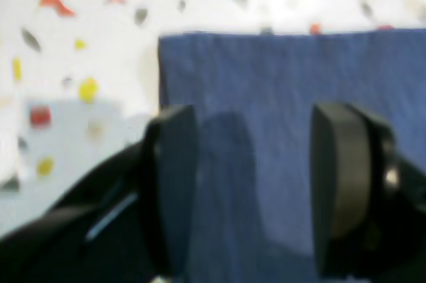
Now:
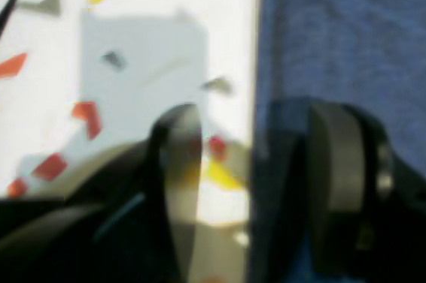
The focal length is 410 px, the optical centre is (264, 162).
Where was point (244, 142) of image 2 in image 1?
hidden
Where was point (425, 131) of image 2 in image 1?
[292, 227]
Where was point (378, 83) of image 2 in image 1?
[255, 200]
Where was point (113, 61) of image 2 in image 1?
hidden
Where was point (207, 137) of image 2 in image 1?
hidden
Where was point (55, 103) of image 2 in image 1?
hidden
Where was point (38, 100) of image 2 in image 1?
hidden
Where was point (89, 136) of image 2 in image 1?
hidden
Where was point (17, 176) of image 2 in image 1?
out of view
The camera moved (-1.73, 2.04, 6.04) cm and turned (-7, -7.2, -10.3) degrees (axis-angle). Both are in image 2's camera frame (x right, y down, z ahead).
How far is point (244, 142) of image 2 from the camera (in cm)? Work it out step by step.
Same point in image 1: hidden, so can't triangulate
Depth by eye: about 12.9 cm
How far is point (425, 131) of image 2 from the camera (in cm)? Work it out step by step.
Same point in image 1: (292, 227)
Lens distortion: small
Without the rotation = (292, 227) rotated by (7, 7.2, 10.3) degrees = (336, 186)
Disparity in x = 336 - 425 = -89 px
Pixels from centre = 336 - 264 = 72 px
Depth = (focal length * move right - pixels from centre * move ahead) / disparity = (410 * (-1.73) - 72 * 6.04) / (-89) = (-709.3 - 434.88) / (-89) = -1144.18 / (-89) = 12.9 cm
